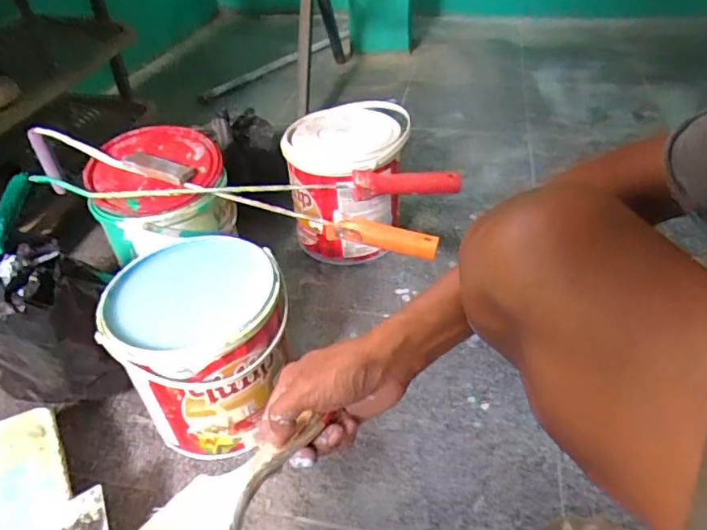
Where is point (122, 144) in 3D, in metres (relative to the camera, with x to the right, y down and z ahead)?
(-0.335, -0.174, 0.750)

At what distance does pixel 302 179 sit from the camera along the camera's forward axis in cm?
77.9

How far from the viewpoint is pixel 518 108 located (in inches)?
48.83

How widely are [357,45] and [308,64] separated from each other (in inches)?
9.03

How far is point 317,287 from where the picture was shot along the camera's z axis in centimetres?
80.7

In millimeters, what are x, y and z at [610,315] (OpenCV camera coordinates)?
(127, 25, 260)

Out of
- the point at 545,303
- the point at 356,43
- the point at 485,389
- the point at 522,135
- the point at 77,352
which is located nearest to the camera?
the point at 545,303

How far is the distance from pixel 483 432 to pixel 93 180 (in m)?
0.598

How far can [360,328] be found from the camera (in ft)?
2.486

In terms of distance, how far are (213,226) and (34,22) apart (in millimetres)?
760

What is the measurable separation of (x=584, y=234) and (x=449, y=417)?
0.417 m

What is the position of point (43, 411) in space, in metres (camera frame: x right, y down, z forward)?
(-0.360, 0.170, 0.606)

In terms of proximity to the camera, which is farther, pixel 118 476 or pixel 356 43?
pixel 356 43

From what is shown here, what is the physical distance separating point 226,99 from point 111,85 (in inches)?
14.59

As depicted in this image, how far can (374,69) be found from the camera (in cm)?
153.0

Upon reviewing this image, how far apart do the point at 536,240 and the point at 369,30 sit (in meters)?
1.471

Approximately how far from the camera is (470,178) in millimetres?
1045

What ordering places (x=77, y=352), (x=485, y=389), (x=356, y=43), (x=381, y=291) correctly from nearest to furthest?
1. (x=77, y=352)
2. (x=485, y=389)
3. (x=381, y=291)
4. (x=356, y=43)

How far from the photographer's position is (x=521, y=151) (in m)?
1.090

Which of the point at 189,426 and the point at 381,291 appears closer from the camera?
the point at 189,426

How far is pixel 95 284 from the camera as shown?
0.645 metres

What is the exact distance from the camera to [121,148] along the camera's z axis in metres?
0.743

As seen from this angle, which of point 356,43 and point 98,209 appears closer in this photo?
point 98,209
